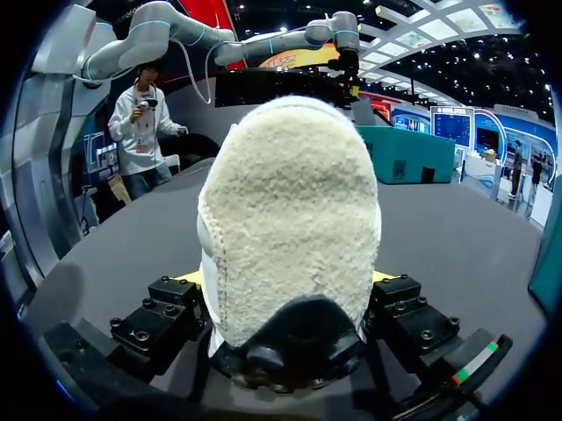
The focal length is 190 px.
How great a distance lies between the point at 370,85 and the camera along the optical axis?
4791 mm

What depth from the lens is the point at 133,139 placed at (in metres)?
0.942

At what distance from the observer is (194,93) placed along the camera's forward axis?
7.005ft

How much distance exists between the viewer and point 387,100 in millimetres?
4790

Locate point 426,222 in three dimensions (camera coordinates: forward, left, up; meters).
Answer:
(0.222, -0.214, -0.031)

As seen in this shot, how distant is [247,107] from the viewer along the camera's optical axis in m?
2.296

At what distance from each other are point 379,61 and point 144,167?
6.739m

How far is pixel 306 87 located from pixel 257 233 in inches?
111.28

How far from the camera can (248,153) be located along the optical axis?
0.167 feet

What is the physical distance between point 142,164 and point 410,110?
7046 mm

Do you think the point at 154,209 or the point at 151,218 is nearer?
the point at 151,218

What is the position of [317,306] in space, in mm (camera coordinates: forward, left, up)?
(49, -10, -31)

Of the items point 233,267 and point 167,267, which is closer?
point 233,267

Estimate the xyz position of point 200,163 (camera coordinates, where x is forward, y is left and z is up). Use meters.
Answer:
(0.761, 0.376, 0.171)

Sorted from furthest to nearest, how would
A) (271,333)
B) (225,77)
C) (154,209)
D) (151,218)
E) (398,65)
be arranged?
(398,65) → (225,77) → (154,209) → (151,218) → (271,333)

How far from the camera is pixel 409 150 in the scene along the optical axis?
376 millimetres

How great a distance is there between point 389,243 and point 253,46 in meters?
0.781

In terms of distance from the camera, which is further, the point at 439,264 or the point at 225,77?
the point at 225,77

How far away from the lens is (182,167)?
2264 millimetres

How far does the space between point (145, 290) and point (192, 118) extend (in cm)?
274.5

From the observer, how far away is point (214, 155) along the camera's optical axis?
2.454 meters

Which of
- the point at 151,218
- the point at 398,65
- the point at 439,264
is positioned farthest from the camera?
the point at 398,65

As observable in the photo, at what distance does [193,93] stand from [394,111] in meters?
5.691
